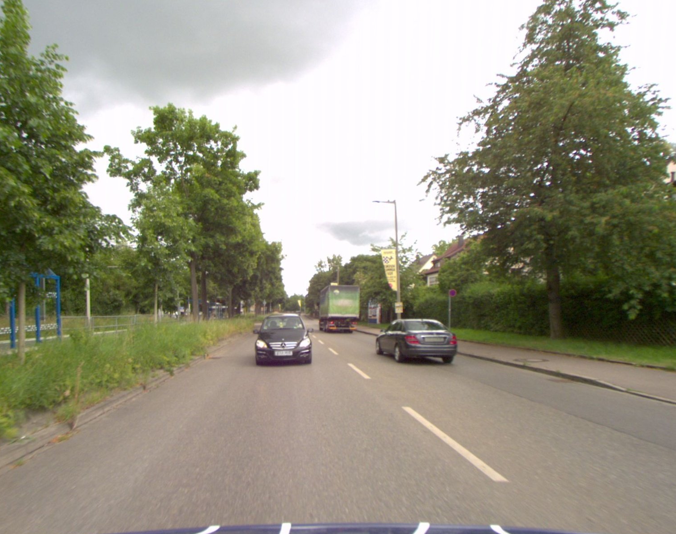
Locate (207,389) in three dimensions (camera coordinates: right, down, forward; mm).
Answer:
(-3030, 2800, 8802)

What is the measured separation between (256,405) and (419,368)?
6583 mm

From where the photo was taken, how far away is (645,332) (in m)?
15.8

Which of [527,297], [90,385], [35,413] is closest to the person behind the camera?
[35,413]

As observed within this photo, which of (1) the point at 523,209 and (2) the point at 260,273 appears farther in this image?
(2) the point at 260,273

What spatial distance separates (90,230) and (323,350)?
11492 millimetres

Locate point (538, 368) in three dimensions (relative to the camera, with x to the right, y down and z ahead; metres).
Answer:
(5.60, 2.96, 12.17)

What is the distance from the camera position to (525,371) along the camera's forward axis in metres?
12.3

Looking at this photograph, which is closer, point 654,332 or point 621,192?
point 621,192

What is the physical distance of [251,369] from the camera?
12.1 metres

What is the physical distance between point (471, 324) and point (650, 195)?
16.6 meters

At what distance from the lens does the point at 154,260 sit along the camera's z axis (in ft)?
48.5

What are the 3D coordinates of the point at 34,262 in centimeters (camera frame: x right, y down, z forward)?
(-543, -10, 669)

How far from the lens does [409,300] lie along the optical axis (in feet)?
146

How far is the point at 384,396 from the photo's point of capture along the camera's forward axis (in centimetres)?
798

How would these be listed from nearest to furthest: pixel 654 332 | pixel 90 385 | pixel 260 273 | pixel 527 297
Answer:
pixel 90 385
pixel 654 332
pixel 527 297
pixel 260 273

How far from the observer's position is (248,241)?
2343 cm

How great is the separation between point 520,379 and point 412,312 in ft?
102

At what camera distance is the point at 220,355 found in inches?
641

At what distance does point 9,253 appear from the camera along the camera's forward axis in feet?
25.3

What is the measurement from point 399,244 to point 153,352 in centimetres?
3604

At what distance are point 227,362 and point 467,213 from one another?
1122cm
